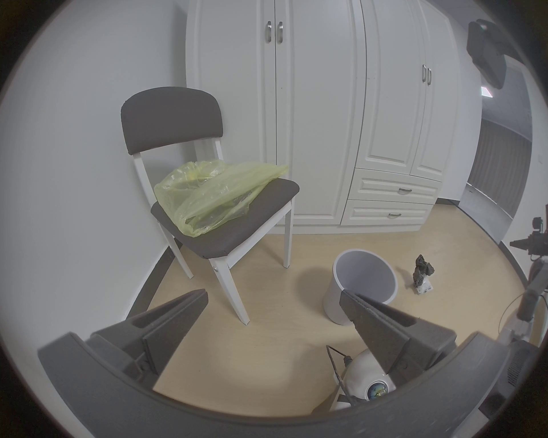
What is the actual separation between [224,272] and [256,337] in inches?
14.30

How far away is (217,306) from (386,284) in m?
0.67

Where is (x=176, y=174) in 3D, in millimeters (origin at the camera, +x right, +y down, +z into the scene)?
(-287, -131, 378)

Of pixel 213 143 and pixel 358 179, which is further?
pixel 358 179

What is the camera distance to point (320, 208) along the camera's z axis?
81.9 cm

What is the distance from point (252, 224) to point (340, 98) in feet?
2.15

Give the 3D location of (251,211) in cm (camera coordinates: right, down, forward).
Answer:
(-5.2, -1.9, 33.2)

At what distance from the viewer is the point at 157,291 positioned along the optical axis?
0.57 m

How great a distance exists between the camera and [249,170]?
43.0cm

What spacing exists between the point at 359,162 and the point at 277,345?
876 millimetres

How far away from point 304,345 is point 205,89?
109.5 centimetres

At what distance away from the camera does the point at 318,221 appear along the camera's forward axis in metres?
0.87

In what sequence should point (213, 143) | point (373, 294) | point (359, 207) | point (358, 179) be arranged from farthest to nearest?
point (359, 207)
point (358, 179)
point (213, 143)
point (373, 294)

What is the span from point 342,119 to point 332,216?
52.9cm

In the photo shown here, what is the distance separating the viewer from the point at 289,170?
0.70m

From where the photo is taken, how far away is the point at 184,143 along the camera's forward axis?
30.50 inches

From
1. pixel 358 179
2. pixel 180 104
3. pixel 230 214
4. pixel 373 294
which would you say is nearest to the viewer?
pixel 230 214

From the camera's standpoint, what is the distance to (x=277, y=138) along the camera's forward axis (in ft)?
2.00

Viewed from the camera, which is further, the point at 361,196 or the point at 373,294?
the point at 361,196

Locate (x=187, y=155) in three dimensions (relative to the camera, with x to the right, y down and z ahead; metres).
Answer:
(-0.561, -0.413, 0.822)

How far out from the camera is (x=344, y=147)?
61.7 cm

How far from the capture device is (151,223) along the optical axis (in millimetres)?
606

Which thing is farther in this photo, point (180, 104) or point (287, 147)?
point (287, 147)
